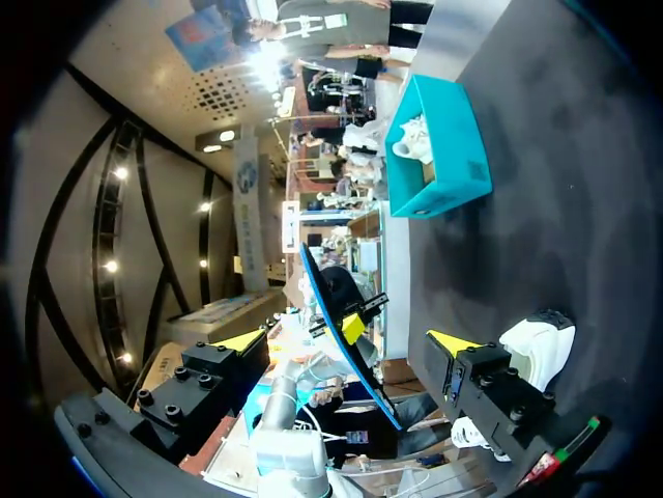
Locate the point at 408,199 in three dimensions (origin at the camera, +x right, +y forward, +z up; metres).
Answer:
(0.216, 0.722, 0.193)

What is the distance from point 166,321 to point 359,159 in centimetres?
563.7

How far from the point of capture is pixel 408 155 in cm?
61.7

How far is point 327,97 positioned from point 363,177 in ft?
15.28

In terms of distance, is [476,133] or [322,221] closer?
[476,133]

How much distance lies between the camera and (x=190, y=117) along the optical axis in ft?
13.44

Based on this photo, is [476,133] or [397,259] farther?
[397,259]

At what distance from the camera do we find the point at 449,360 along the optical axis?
76 mm

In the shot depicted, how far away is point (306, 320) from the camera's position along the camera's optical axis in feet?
4.97

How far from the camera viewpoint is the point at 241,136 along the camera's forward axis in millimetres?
5433

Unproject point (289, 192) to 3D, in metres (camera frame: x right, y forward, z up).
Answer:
(-1.768, 6.415, 1.942)

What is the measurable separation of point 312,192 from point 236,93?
3.85 metres

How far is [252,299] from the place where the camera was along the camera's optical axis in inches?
251.20

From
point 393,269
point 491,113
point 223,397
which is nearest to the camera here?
point 223,397

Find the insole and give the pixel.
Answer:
[333, 311]

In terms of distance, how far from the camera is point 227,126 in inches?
199.35

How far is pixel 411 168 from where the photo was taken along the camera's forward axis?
28.47 inches

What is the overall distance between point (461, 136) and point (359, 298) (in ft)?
1.27
